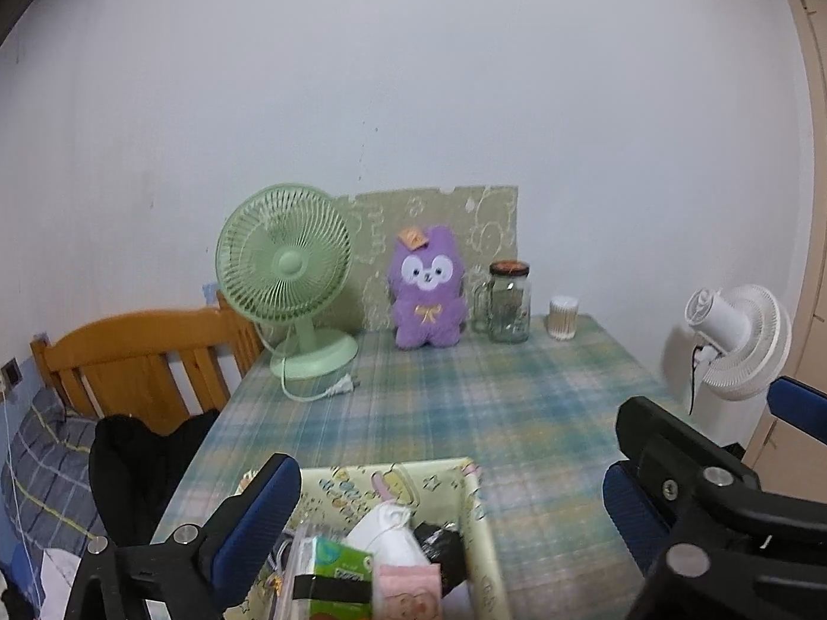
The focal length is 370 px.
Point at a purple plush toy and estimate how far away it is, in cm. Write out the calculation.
Position in the image: (428, 293)
Edge pixels: (424, 237), (431, 345)
Size in the image = √((431 − 424)² + (345 − 237)²) = 108 px
Physical size ≈ 20.1 cm
Distance = focal length × physical size / size in the image = 370 × 20.1 / 108 = 68.9 cm
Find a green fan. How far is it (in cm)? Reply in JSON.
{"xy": [285, 269], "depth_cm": 46.7}
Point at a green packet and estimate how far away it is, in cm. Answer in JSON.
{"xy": [338, 590], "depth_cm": 19.5}
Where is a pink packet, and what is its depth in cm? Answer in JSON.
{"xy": [409, 603], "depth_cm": 19.8}
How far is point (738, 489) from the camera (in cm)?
5.1
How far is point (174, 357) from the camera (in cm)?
70.4
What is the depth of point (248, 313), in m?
0.484
